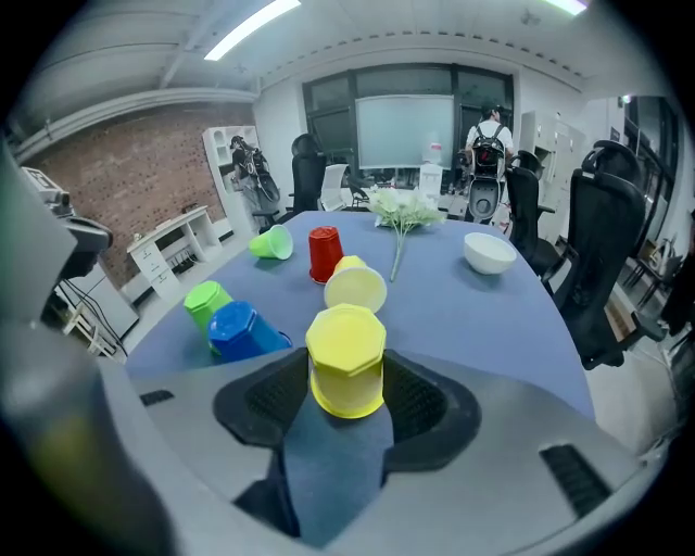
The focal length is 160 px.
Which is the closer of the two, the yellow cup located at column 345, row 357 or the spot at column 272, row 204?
the yellow cup located at column 345, row 357

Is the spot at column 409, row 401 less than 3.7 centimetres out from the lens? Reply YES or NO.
NO

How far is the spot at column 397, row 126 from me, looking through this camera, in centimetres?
Depth: 214.3 centimetres.

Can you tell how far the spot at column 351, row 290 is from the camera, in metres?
The depth is 0.189 metres.

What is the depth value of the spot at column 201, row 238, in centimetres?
The depth is 209.3 centimetres.

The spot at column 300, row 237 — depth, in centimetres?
I'd estimate 43.6 centimetres.

